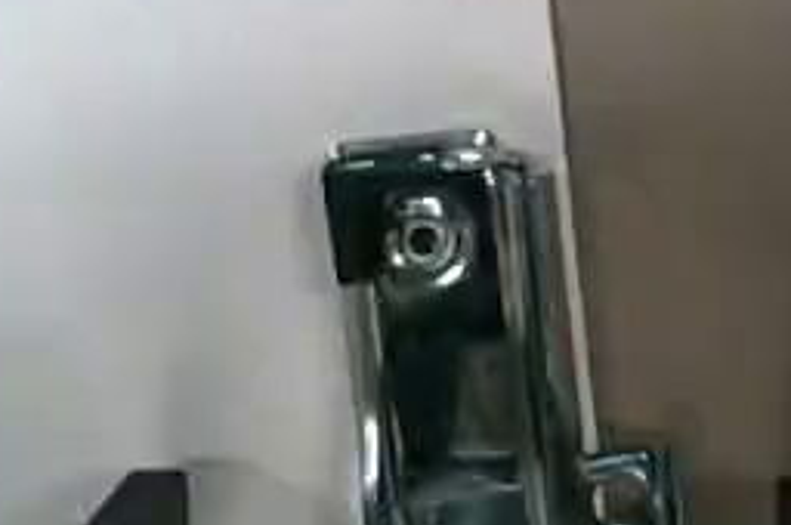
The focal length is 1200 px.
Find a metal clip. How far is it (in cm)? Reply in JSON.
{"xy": [495, 514], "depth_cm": 14.5}
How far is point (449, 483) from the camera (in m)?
0.145
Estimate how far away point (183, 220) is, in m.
0.155
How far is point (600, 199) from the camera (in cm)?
15.4
